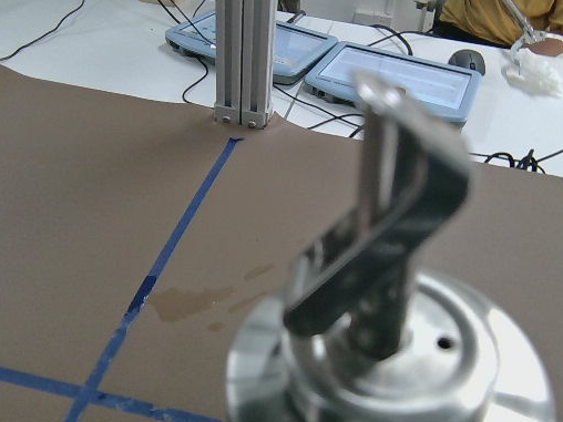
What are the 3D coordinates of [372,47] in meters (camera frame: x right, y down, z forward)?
(0.190, -0.340, 1.062)

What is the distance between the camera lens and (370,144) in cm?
12.1

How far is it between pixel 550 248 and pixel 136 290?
0.401 meters

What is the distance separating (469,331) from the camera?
0.486ft

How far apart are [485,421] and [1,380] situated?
34.6 cm

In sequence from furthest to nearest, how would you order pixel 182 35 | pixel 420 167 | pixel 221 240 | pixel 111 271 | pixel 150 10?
pixel 150 10 > pixel 182 35 > pixel 221 240 > pixel 111 271 > pixel 420 167

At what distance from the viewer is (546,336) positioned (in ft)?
1.376

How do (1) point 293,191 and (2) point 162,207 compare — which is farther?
(1) point 293,191

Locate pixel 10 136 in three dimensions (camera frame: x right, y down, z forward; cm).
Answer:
(-30.6, -8.4, 59.9)

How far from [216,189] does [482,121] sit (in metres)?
0.579

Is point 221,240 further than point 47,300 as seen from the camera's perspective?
Yes

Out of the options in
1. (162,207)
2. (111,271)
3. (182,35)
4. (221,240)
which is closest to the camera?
(111,271)

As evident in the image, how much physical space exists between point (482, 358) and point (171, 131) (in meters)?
0.539

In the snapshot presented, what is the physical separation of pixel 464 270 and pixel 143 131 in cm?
39.9

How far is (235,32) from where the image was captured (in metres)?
0.562

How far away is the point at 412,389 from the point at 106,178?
1.560 feet

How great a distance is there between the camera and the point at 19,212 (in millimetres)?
501

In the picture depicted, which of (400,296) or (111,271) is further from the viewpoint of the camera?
(111,271)

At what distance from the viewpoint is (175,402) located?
1.178ft

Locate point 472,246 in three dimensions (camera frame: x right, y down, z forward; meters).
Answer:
(0.190, 0.035, 0.500)

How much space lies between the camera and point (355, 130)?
33.34 inches

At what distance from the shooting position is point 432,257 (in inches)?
19.14

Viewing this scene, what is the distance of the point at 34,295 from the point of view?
0.425m
